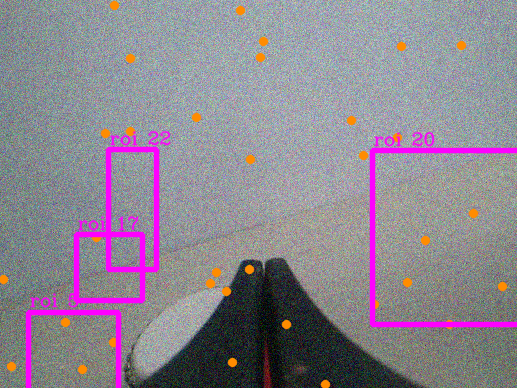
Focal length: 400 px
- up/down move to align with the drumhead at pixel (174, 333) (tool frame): down by 16 centimetres
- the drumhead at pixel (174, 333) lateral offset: left by 7 centimetres
